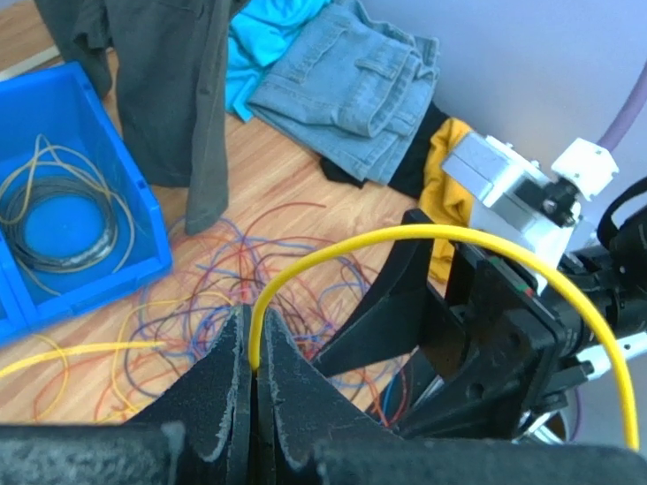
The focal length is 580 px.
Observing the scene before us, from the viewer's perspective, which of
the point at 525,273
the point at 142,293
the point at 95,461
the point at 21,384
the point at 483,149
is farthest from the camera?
the point at 142,293

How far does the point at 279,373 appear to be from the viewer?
9.5 centimetres

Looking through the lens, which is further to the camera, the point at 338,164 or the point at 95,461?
the point at 338,164

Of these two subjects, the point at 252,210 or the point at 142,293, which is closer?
the point at 142,293

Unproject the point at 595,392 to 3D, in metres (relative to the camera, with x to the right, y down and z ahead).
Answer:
(0.314, 0.176, 0.703)

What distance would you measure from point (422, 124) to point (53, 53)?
50.2 cm

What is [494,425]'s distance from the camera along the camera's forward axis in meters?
0.301

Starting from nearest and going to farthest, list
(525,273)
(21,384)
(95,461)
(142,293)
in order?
1. (95,461)
2. (525,273)
3. (21,384)
4. (142,293)

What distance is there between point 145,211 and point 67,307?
119 millimetres

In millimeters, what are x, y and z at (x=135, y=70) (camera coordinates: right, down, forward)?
(-194, -178, 576)

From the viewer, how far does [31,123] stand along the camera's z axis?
62.0cm

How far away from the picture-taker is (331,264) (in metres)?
0.694

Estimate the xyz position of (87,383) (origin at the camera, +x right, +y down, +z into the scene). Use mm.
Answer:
(-236, 142, 551)

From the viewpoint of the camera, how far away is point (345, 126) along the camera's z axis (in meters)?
0.750

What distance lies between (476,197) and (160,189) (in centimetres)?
49.0

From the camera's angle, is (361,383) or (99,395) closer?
(99,395)

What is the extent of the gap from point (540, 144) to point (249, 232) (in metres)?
0.419

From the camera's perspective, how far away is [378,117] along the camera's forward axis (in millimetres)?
754

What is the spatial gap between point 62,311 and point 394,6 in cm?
60.7

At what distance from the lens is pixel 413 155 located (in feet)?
2.592

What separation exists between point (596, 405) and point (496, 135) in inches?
14.89

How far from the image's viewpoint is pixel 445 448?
0.033m

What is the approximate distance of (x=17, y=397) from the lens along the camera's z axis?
0.525m
